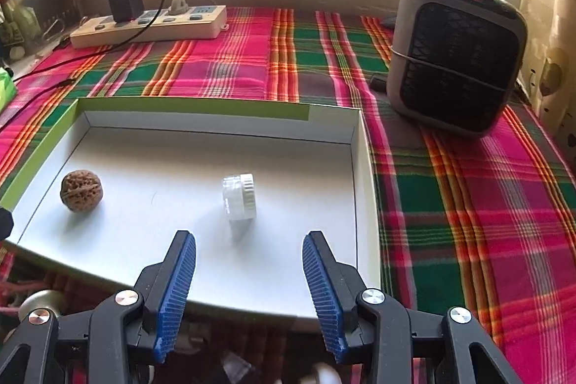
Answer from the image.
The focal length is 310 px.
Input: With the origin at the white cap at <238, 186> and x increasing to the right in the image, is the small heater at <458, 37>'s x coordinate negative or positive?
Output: Positive.
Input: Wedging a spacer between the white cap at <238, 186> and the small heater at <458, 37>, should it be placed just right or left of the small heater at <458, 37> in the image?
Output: Left.
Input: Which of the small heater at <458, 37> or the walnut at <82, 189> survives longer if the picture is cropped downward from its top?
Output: The walnut.
